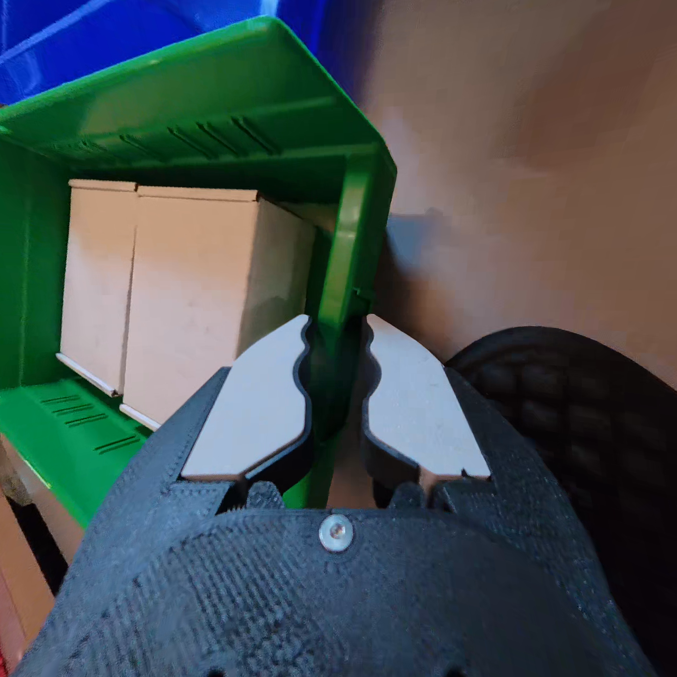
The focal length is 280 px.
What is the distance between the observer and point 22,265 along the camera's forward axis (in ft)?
0.747

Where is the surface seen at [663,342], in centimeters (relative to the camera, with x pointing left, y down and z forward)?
(-13.4, 0.2, 11.7)

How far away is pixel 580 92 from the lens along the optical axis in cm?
12.7

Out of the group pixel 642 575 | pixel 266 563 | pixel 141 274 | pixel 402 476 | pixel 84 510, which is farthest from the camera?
pixel 141 274

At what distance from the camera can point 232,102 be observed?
107 millimetres

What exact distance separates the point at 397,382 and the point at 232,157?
0.464 feet

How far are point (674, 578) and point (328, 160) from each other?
0.211 metres

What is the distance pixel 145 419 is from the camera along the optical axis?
0.190 meters

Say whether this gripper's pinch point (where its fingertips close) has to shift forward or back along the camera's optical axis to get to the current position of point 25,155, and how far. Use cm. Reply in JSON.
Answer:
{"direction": "forward", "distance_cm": 6.6}

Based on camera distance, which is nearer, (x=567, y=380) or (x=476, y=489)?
(x=476, y=489)

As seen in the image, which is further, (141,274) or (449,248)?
(141,274)

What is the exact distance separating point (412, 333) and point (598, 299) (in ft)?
0.274

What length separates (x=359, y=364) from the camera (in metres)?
0.179

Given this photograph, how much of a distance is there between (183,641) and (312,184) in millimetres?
168

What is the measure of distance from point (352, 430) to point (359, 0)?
0.267 m

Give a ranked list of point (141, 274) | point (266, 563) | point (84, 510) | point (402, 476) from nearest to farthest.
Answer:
point (266, 563), point (402, 476), point (84, 510), point (141, 274)

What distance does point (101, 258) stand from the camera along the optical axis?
207 mm

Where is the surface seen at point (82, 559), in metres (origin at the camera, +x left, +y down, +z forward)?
(0.045, 0.039, 0.050)

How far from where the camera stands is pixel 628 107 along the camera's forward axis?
0.393 feet

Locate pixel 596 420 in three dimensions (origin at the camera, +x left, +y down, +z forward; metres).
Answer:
(-0.102, 0.033, 0.113)

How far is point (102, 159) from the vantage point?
192mm

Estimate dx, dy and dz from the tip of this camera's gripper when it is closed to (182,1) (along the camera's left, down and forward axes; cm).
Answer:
(10.2, -21.2, 4.2)

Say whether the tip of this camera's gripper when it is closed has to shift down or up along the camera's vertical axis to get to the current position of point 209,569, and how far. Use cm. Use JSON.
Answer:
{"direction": "down", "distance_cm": 4.6}

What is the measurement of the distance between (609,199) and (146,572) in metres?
0.194

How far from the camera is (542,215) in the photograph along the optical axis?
13.5cm

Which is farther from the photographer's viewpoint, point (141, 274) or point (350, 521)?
point (141, 274)

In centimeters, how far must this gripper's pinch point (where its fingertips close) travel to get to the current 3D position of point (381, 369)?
5.6
